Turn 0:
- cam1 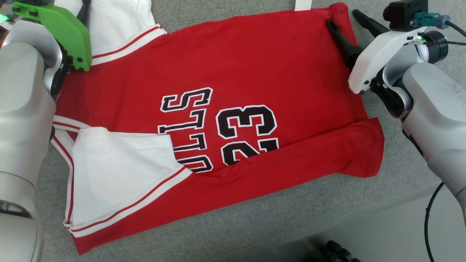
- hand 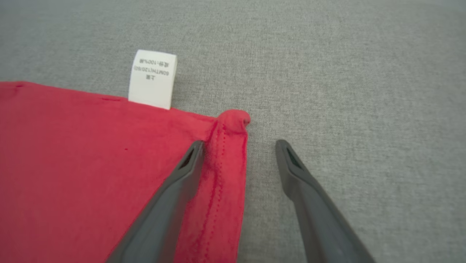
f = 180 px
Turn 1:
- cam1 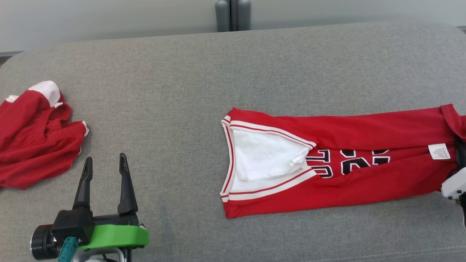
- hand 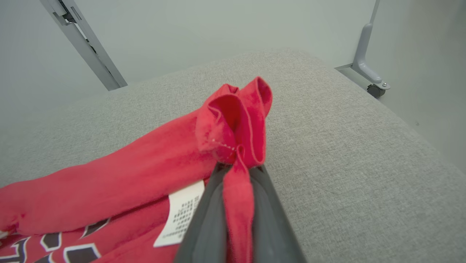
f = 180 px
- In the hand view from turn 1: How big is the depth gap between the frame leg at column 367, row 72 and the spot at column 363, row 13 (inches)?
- By about 5.6 inches.
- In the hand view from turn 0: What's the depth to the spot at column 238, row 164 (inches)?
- Depth: 3.8 inches.
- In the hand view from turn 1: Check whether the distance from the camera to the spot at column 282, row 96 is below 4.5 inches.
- No
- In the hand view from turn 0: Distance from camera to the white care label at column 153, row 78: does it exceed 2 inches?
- Yes
